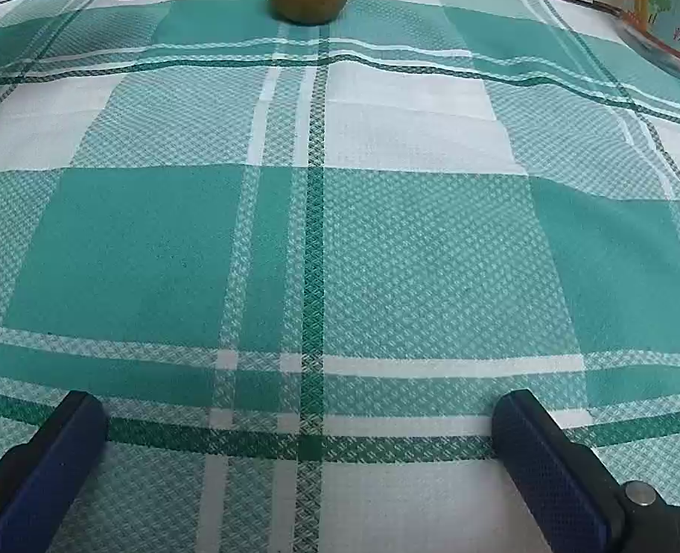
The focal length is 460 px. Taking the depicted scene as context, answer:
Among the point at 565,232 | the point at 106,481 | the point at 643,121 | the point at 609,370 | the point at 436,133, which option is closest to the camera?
the point at 106,481

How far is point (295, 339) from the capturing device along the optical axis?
123 mm

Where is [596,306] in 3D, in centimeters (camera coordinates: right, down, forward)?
(8.4, 1.0, 13.3)

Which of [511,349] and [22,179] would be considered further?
[22,179]

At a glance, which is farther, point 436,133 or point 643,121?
point 643,121

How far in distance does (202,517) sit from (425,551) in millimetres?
53

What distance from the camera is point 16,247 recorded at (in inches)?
5.24

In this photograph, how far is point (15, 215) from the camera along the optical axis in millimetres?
142

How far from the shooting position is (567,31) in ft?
0.851

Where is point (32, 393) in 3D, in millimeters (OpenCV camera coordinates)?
(-86, 34, 106)

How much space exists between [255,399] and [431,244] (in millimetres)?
72

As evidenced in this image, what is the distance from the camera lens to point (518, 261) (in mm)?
142

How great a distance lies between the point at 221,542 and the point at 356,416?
4.6 cm

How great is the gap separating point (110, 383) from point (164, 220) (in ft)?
0.189

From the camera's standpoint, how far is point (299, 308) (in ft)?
0.420

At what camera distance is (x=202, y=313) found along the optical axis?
0.125m

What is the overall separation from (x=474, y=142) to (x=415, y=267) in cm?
7.0

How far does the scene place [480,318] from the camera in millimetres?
130

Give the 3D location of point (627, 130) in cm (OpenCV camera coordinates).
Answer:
(14.9, -7.2, 19.2)

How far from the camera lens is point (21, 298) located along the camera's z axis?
0.122 m

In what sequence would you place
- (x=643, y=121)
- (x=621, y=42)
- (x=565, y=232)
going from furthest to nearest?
(x=621, y=42) > (x=643, y=121) > (x=565, y=232)

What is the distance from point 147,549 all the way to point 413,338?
0.089m

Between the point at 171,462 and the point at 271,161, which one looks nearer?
the point at 171,462
